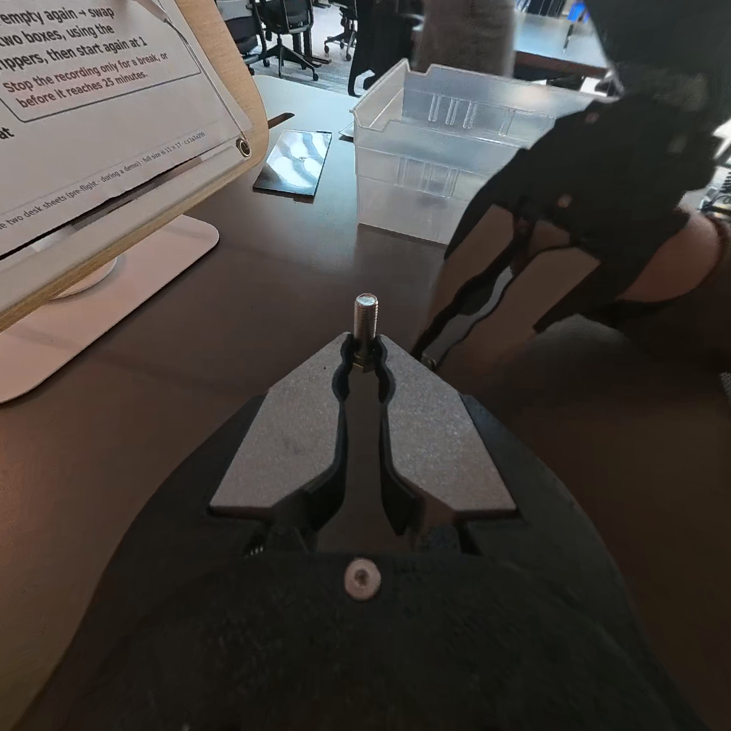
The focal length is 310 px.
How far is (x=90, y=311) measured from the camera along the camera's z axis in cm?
23.5

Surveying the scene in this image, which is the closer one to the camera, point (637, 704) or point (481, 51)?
point (637, 704)

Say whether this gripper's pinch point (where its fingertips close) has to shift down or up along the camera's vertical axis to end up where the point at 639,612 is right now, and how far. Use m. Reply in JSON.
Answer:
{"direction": "down", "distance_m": 0.142}

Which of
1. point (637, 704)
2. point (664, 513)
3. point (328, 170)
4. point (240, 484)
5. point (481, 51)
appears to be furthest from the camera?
point (481, 51)

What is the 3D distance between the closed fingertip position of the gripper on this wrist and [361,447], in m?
0.080

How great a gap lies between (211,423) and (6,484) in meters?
0.104

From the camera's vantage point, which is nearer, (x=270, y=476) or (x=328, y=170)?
(x=270, y=476)

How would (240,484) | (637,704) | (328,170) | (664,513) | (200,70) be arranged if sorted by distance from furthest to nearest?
(328,170) > (200,70) > (664,513) > (240,484) > (637,704)

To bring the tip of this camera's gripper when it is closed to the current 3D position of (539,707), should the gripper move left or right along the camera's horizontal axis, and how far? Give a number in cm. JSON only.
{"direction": "right", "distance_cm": 2.2}

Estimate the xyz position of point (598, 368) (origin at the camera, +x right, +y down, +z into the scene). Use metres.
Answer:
(0.191, 0.002, 0.251)

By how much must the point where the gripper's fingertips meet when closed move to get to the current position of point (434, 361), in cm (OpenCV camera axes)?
(5.3, 1.2, 8.1)

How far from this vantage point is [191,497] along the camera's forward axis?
66 mm

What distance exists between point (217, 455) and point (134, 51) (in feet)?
0.833

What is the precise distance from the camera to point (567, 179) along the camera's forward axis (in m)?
0.153

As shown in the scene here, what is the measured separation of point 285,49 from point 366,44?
229.4 cm

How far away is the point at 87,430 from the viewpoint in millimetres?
186

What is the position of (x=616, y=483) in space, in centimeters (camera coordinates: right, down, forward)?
(16.1, 7.5, 19.6)

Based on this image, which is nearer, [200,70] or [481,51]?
[200,70]

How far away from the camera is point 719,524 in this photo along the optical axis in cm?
18.7

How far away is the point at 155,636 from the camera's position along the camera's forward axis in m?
0.044

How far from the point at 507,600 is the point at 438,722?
0.018 meters

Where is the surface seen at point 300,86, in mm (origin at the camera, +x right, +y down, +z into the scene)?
(-128, -550, 604)

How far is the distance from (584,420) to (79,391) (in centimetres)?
34.7

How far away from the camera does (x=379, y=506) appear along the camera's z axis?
0.176 m

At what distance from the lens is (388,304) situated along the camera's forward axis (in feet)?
0.899

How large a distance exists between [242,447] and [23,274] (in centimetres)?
13.8

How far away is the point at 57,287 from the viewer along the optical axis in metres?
0.147
